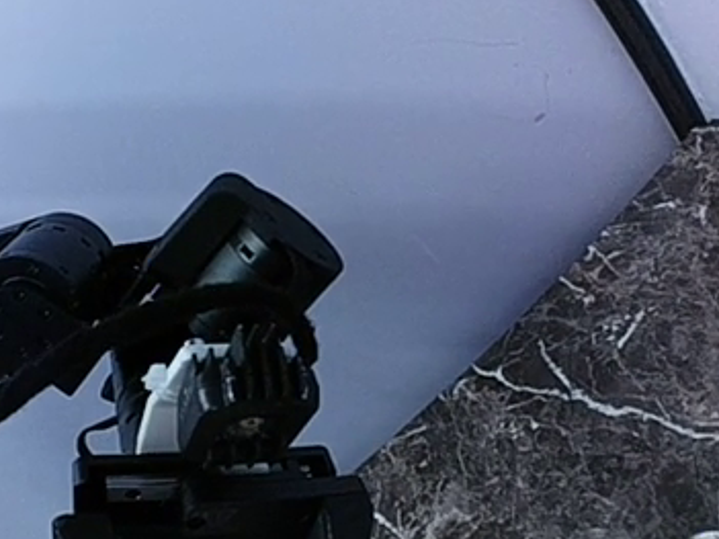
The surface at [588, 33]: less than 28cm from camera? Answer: no
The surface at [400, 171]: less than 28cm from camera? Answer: no
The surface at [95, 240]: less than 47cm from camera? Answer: yes
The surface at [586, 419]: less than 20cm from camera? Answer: no
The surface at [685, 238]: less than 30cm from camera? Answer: no
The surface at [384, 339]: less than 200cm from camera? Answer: yes
